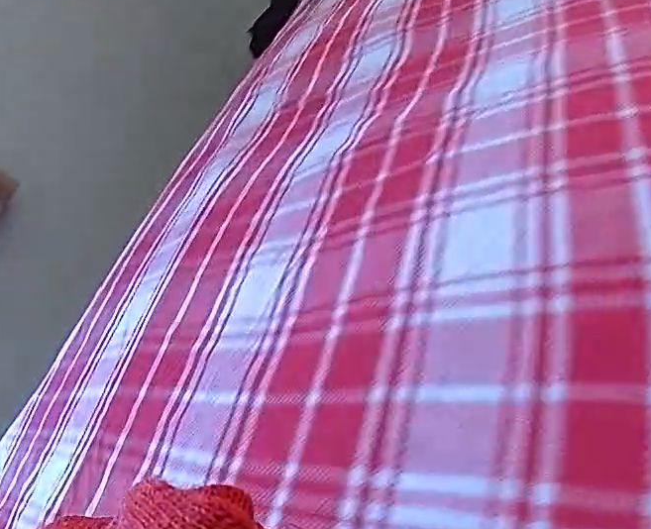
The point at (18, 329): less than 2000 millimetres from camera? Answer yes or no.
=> yes
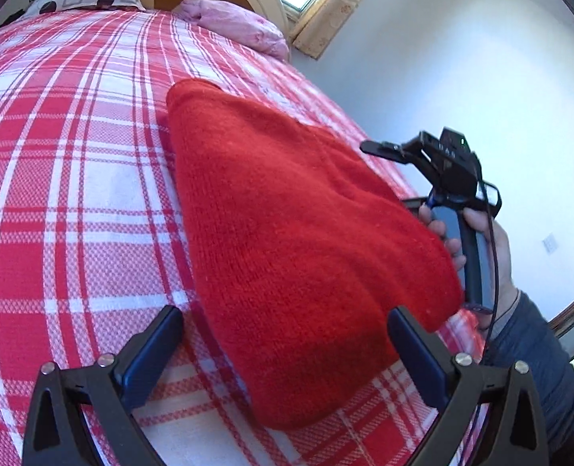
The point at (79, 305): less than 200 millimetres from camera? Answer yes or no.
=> yes
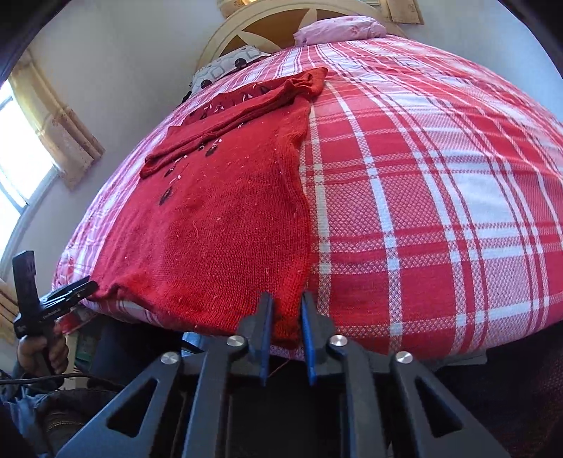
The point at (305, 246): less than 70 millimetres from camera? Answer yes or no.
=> no
